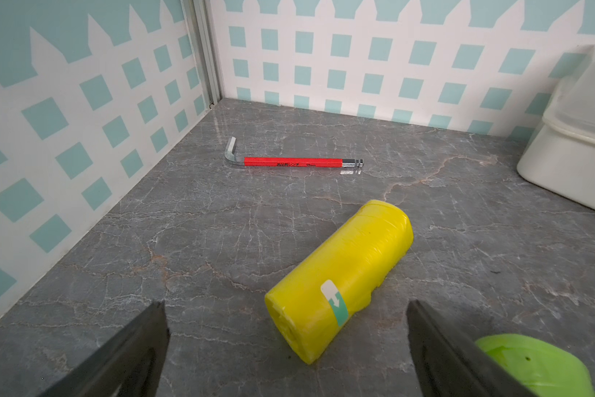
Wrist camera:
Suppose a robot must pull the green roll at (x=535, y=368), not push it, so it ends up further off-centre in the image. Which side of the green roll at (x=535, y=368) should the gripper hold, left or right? right
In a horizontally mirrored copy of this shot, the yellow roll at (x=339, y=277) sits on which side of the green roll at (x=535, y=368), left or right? right
